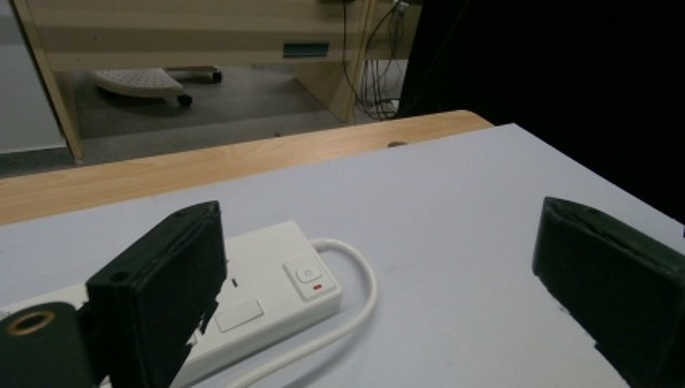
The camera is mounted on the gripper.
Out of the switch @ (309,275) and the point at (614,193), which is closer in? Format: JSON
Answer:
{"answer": "switch @ (309,275)"}
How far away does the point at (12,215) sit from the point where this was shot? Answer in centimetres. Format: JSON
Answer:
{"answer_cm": 32.0}
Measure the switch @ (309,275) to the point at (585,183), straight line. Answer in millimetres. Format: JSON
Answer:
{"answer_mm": 461}
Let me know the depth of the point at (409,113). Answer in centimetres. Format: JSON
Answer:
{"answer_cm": 163.7}
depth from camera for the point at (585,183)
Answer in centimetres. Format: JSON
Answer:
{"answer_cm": 51.3}
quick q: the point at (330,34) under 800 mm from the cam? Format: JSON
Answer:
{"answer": false}
